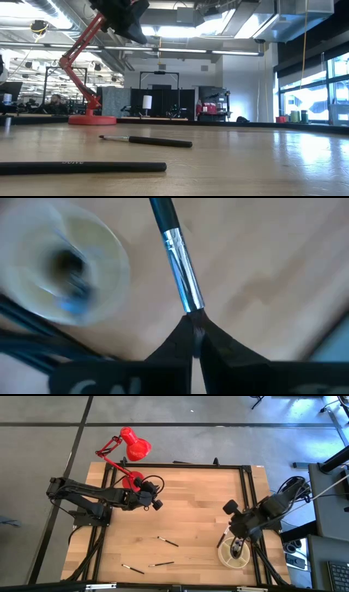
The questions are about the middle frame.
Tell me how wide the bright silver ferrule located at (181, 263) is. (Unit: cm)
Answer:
1.0 cm
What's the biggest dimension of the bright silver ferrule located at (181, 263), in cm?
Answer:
4.5 cm
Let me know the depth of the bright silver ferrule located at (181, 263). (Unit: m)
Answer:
0.095 m
